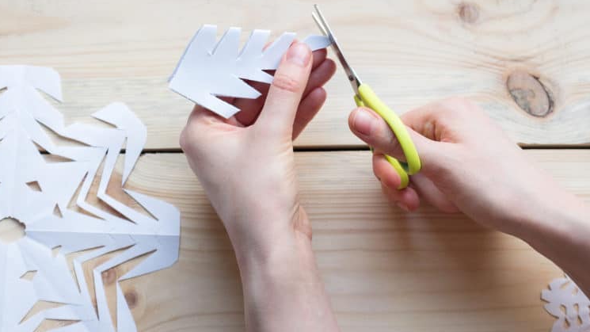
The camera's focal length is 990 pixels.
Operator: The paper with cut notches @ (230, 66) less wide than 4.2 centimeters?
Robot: No
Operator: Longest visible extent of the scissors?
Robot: 12.1 centimeters
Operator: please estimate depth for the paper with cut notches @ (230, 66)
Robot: 63.4 centimeters
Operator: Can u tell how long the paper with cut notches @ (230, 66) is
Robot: 10.4 centimeters
